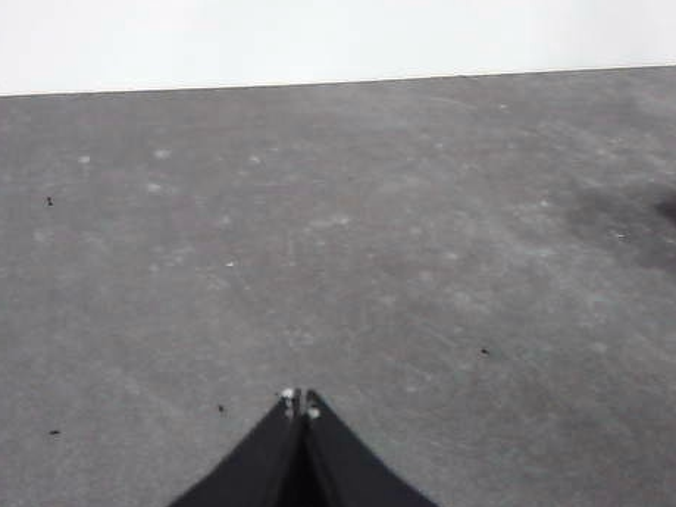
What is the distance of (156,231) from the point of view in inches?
17.93

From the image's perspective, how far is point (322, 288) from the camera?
0.407 metres

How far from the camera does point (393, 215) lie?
509 mm

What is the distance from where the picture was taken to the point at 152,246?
438 mm

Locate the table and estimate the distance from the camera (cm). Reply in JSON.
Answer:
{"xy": [262, 250], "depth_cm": 44.4}

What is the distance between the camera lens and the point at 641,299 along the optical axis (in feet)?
1.394

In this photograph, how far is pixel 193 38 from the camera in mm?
751

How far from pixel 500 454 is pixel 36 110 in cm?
56.9

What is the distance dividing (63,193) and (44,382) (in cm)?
22.3

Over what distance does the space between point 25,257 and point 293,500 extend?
0.356 meters

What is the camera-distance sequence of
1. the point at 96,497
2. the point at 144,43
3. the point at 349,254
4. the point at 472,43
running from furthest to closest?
the point at 472,43 > the point at 144,43 > the point at 349,254 > the point at 96,497

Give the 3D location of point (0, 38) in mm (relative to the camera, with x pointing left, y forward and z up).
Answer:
(347, 681, 221)

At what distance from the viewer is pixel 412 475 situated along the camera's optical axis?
282mm

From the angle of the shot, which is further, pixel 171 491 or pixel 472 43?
pixel 472 43

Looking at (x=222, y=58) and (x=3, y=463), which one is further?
(x=222, y=58)

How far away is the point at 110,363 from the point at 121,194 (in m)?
0.209

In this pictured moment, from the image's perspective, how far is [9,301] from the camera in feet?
1.208

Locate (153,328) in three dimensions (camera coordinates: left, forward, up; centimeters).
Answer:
(10.0, 35.7, -4.1)
